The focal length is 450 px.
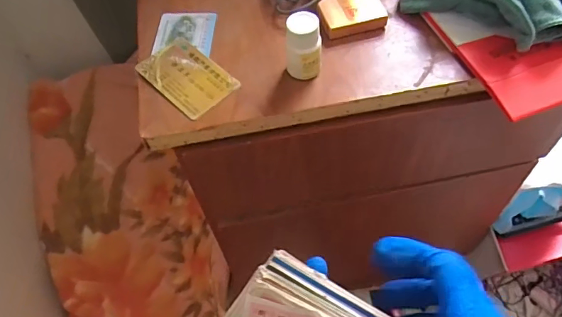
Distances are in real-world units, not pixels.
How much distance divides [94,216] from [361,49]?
73.9 centimetres

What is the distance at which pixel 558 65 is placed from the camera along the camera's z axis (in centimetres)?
37.2

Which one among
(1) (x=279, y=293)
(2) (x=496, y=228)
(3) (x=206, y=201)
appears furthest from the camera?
(2) (x=496, y=228)

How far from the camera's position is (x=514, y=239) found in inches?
31.10

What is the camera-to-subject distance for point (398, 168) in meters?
0.48

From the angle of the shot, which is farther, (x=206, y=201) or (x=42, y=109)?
(x=42, y=109)

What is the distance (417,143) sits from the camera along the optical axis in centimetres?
44.4

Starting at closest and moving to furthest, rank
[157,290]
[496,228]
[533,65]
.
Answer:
[533,65], [496,228], [157,290]

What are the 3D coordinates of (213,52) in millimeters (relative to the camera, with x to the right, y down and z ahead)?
(-62, -97, 415)

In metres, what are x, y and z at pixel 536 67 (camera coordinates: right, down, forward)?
(0.212, -0.075, 0.373)

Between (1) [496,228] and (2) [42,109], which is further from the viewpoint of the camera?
(2) [42,109]

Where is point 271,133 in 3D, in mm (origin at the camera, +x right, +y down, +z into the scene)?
(-8, -22, 393)

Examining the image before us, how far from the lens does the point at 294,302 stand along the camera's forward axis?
250mm

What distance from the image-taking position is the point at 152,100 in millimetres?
387

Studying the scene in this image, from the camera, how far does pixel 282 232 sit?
550 millimetres

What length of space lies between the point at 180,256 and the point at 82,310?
24.1 cm

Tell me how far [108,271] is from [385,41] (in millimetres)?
772

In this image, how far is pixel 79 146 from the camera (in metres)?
0.96

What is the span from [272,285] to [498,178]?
1.438 feet

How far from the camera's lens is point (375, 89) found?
38.0 cm

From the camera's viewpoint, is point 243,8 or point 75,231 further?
point 75,231

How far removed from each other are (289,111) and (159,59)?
0.429 ft

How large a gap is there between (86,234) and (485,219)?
0.76 metres
